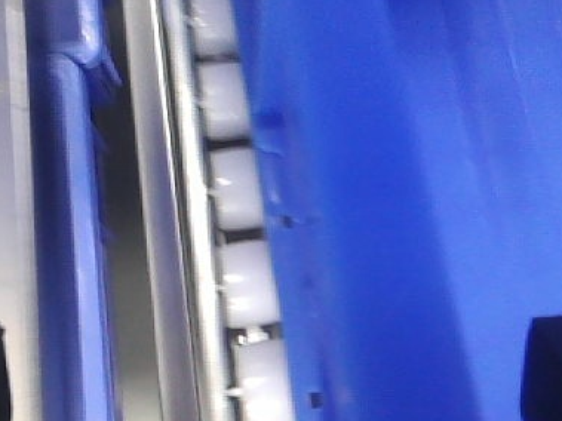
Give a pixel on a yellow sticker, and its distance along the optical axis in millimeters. I can't spot any yellow sticker.
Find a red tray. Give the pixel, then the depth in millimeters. This image doesn't seem to have a red tray in it.
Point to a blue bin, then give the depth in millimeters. (513, 98), 276 mm
